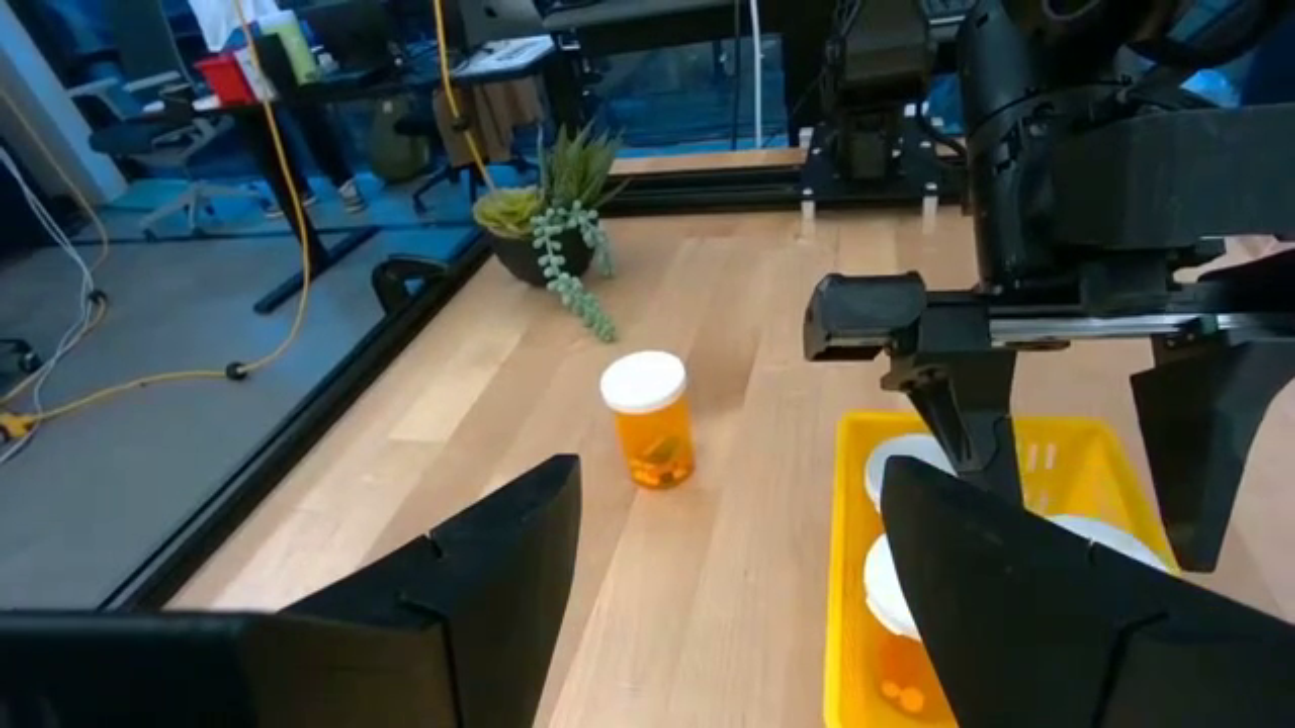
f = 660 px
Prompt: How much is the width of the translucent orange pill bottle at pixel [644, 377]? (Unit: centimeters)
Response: approximately 4.0 cm

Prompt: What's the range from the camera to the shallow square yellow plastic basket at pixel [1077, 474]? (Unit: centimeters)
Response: approximately 29.3 cm

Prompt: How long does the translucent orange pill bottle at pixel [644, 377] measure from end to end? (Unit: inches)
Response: approximately 3.0 in

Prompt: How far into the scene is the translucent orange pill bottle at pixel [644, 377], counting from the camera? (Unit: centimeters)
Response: approximately 35.0 cm

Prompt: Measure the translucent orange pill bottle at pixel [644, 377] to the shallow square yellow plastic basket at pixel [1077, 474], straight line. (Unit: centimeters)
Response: approximately 20.9 cm

